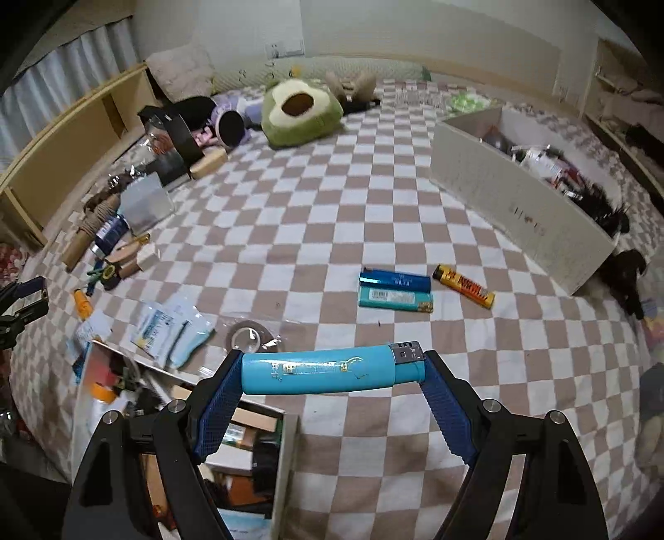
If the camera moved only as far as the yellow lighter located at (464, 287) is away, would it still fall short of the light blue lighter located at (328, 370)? no
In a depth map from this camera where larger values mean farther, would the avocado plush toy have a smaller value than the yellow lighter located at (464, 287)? no
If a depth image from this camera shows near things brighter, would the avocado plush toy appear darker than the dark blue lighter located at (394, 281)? yes
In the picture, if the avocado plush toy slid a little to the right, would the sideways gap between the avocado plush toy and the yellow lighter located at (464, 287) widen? no
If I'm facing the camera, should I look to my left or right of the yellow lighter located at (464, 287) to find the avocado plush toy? right
